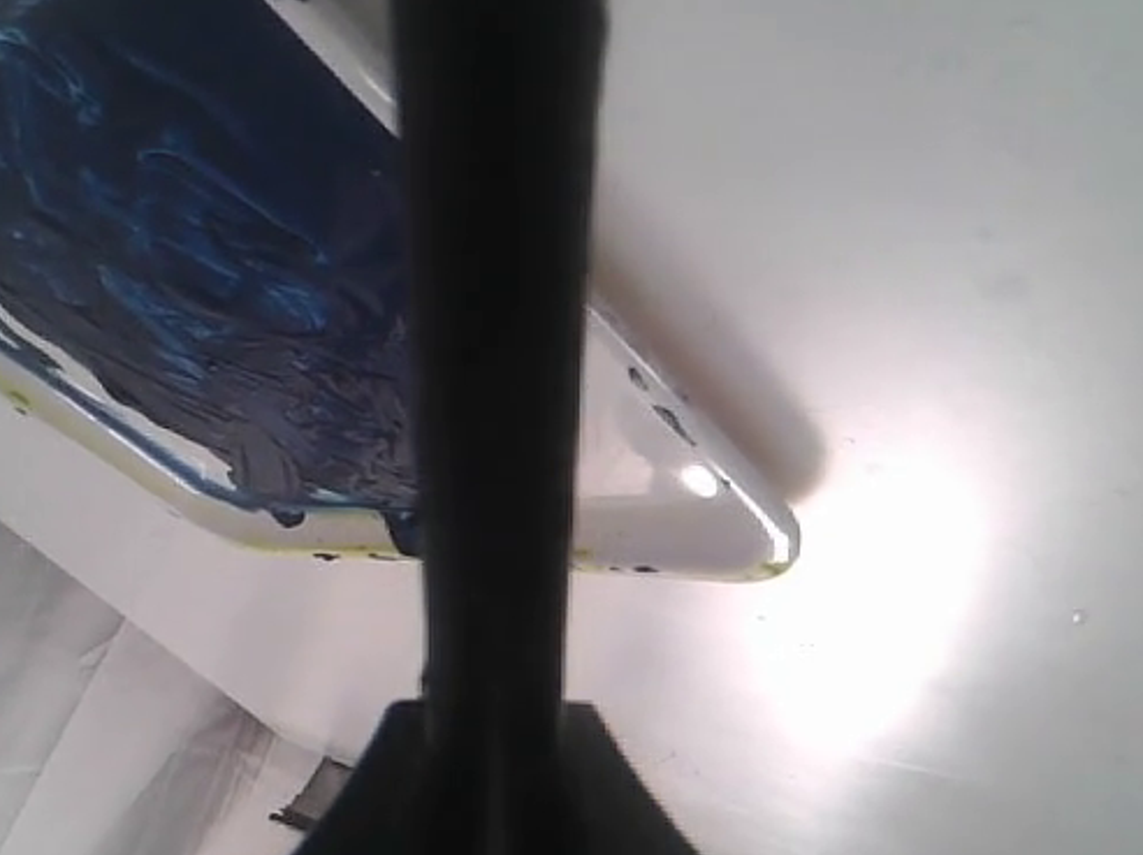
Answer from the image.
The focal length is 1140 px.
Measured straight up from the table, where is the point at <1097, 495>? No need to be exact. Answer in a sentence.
It's 0 mm up.

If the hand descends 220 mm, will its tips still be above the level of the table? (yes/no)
No.

